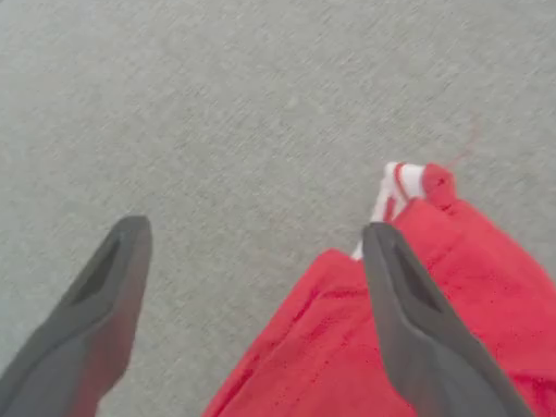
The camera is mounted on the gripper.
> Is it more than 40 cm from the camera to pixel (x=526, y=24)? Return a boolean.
false
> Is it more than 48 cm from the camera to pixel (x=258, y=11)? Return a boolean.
false
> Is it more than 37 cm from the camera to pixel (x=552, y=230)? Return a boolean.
false
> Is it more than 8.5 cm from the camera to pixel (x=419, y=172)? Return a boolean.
true
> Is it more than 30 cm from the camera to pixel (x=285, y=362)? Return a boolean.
false
